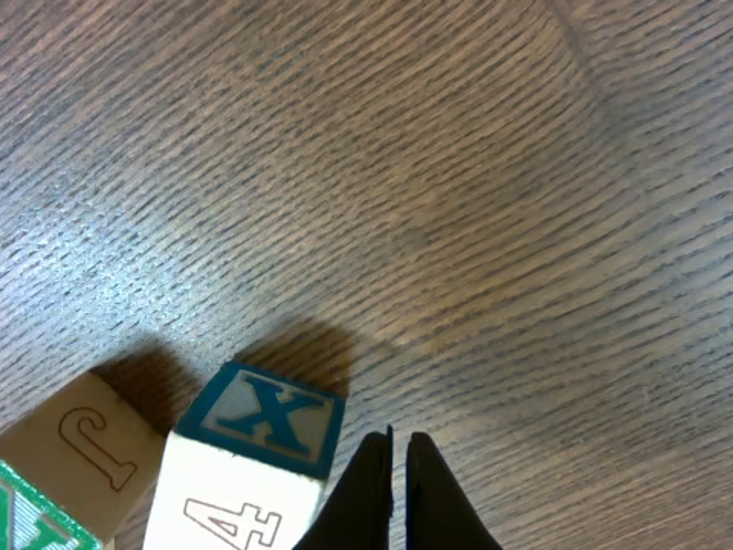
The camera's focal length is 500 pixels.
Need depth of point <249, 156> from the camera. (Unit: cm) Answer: 10.3 centimeters.
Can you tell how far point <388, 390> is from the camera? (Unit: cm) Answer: 11.6 centimeters.
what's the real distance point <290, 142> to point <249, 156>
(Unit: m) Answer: 0.009 meters.
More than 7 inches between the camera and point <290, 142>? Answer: No.
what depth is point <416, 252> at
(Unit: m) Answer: 0.105 meters.
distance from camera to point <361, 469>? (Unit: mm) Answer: 75 millimeters.
